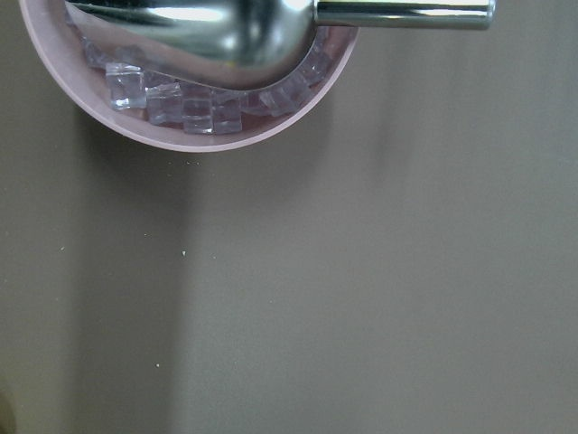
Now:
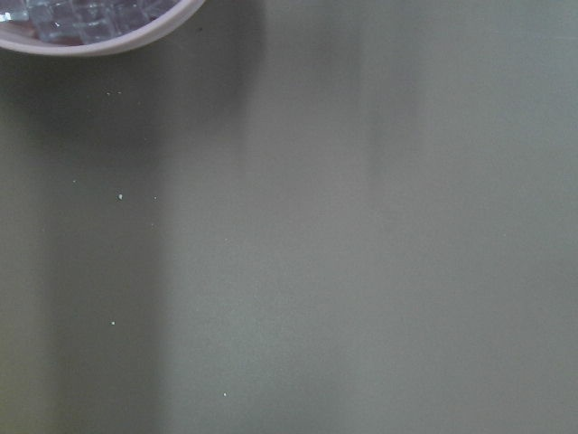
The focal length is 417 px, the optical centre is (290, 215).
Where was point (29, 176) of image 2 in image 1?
[105, 225]
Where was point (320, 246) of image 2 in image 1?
[353, 318]
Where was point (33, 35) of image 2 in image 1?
[143, 117]
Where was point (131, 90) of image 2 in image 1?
[208, 163]
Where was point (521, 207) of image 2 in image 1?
[534, 304]
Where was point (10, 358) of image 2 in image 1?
[57, 387]
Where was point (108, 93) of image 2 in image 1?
[188, 162]
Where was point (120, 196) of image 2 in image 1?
[183, 252]
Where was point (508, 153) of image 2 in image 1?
[528, 256]
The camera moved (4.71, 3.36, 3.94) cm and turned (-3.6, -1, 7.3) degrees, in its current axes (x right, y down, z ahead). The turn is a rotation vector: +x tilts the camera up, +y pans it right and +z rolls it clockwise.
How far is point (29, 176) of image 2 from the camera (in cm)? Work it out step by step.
In image 1: (105, 225)
Lens distortion: small
Without the rotation = (105, 225) rotated by (3.6, 1, -7.3) degrees = (115, 222)
Disparity in x = 115 − 29 = 86 px
Pixels from centre = 115 − 290 = -175 px
Depth = (focal length × move right − pixels from centre × move ahead) ÷ disparity = (417 × 4.71 − (-175) × 3.94) ÷ 86 = (1964.07 − (-689.5)) ÷ 86 = 2653.57 ÷ 86 = 30.9 cm
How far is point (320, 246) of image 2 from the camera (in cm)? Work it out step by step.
In image 1: (353, 318)
Lens distortion: small
Without the rotation = (353, 318) rotated by (3.6, 1, -7.3) degrees = (370, 282)
Disparity in x = 370 − 320 = 50 px
Pixels from centre = 370 − 290 = 80 px
Depth = (focal length × move right − pixels from centre × move ahead) ÷ disparity = (417 × 4.71 − 80 × 3.94) ÷ 50 = (1964.07 − 315.2) ÷ 50 = 1648.87 ÷ 50 = 33.0 cm
